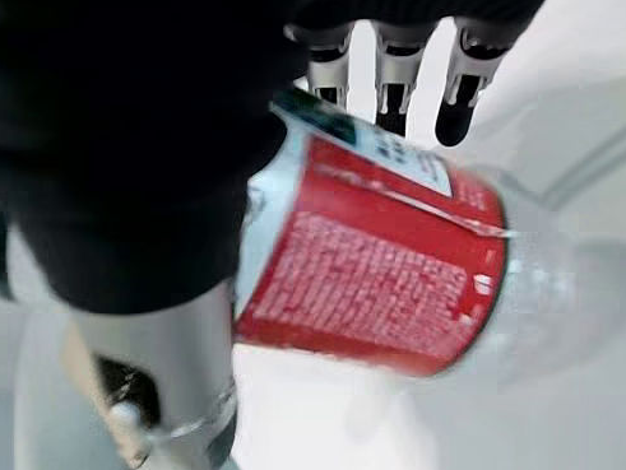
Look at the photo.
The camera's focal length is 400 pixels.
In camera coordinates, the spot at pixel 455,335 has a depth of 4.5 inches.
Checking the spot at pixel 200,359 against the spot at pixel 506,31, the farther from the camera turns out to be the spot at pixel 506,31.
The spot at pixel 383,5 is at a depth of 3.2 inches.
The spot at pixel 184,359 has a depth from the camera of 2.6 inches.
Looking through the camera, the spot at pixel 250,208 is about 3.4 inches away.
